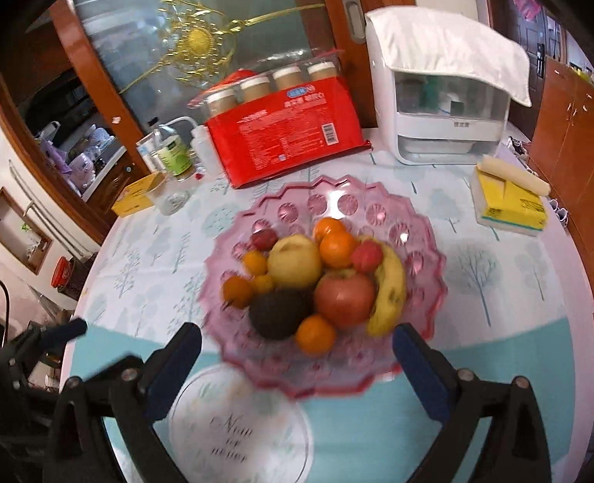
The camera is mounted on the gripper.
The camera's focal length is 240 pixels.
farther from camera: the red package @ (288, 145) or the white appliance @ (430, 119)?
red package
farther from camera: the pink scalloped fruit bowl @ (418, 230) or pixel (123, 329)?
pixel (123, 329)
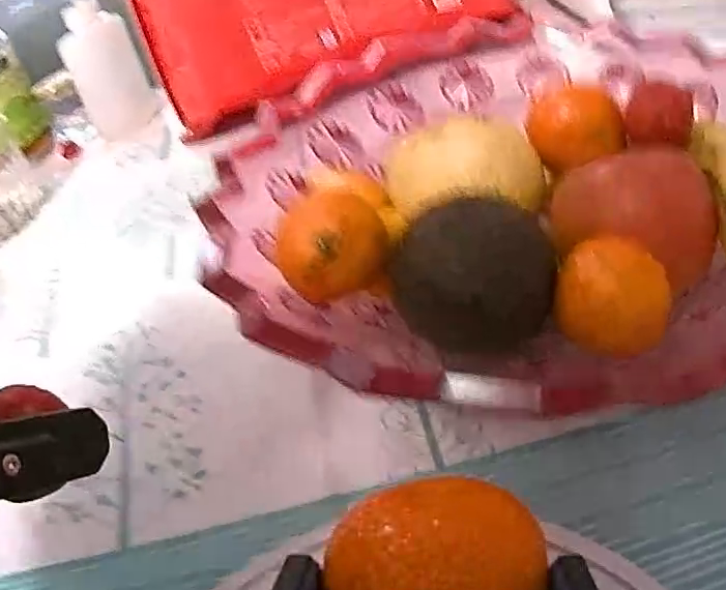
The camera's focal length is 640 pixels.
farther from camera: the orange tangerine @ (435, 572) or pixel (35, 331)?
pixel (35, 331)
farther from camera: the red fruit @ (16, 404) or the dark avocado @ (473, 272)?
dark avocado
